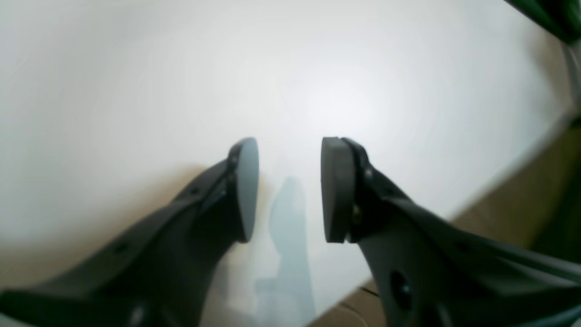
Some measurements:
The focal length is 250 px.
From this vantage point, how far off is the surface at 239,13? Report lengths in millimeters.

158

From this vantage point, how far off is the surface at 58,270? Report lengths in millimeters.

136

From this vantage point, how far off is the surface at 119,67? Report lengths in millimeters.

141

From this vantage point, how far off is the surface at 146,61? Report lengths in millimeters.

145

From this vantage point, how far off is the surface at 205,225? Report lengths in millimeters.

79

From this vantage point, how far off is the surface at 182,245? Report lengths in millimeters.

69

